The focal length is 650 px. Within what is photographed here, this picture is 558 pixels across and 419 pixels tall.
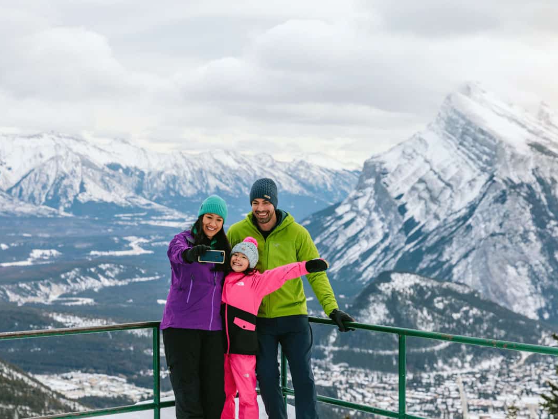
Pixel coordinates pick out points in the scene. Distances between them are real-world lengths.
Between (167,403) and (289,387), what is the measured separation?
4.91 ft

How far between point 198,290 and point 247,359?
0.87 m

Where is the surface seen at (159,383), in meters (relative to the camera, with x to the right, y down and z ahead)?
(-1.28, 1.86, 6.98)

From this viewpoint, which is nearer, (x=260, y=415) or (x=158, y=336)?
(x=158, y=336)

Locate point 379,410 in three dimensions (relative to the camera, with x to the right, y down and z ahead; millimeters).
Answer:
(1053, 2094, 6781)

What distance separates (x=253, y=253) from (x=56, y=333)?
79.7 inches

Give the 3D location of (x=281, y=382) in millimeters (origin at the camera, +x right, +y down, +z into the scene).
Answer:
(32, 2134, 8031)

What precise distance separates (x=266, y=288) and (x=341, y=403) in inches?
66.7

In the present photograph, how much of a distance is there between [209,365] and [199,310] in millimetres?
553

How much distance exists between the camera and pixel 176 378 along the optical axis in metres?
6.22

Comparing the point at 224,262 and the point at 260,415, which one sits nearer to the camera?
the point at 224,262

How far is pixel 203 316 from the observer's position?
6.20 metres

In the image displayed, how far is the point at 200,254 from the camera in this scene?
601 cm

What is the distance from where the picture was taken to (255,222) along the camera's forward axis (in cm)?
692

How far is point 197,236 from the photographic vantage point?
6.44 metres

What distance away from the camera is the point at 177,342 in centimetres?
620

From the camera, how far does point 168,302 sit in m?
6.31

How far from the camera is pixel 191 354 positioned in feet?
20.4

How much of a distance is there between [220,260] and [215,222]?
0.53m

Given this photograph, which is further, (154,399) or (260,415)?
(260,415)

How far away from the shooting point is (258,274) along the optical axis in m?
6.48
